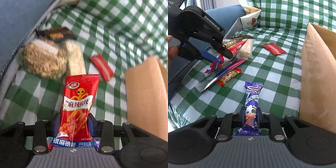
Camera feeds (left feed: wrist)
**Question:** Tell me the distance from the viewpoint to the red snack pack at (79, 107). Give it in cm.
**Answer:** Approx. 14.9 cm

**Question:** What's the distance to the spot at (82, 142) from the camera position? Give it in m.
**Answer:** Approx. 0.126 m

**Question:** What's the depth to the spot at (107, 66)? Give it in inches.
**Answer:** Approx. 13.1 in

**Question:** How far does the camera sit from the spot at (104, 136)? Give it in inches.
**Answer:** Approx. 2.9 in

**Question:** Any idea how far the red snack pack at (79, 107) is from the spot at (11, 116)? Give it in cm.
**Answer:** Approx. 10.2 cm

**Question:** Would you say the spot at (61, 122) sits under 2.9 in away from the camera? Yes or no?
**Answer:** No

